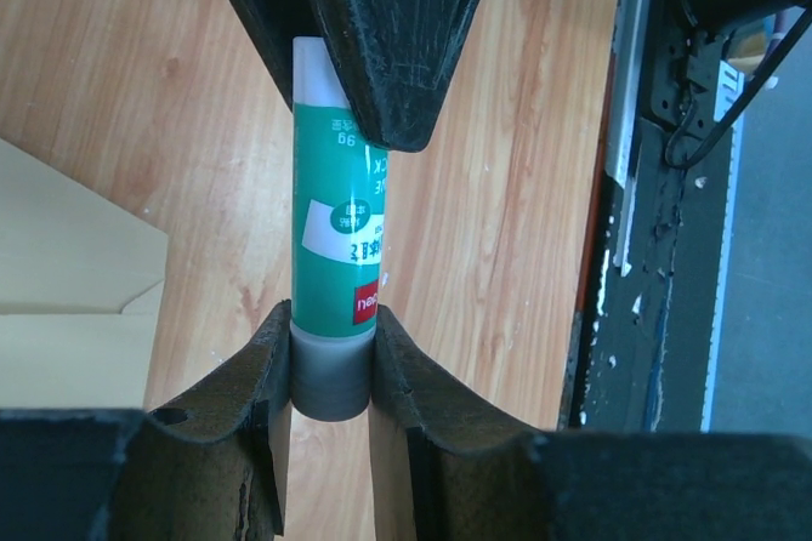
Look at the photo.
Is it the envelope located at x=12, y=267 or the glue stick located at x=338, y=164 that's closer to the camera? the glue stick
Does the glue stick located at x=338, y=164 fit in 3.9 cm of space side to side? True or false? true
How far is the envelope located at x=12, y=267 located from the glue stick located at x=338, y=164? ~164 mm
